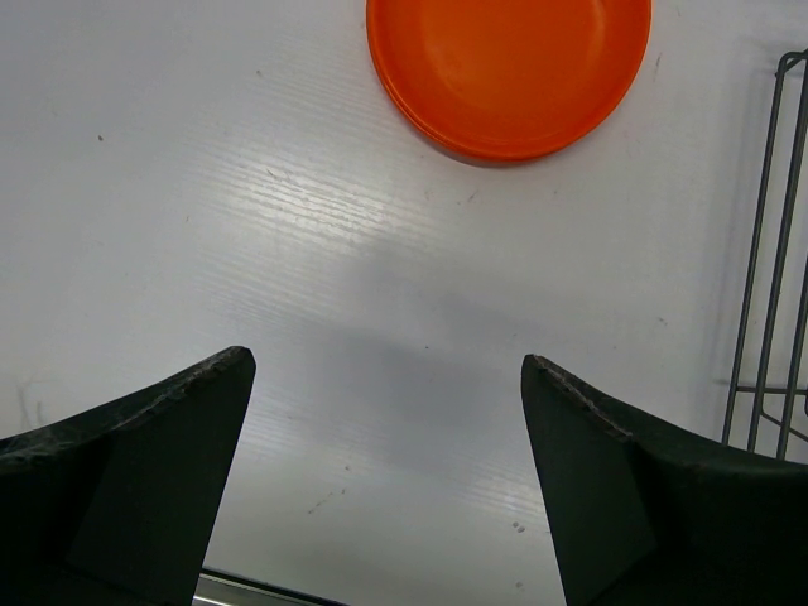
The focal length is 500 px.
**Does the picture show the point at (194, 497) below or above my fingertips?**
below

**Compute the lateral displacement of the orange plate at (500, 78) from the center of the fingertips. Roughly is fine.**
right 6 centimetres

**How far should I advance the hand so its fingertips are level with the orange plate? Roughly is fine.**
~20 centimetres

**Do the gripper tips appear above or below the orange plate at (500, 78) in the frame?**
below

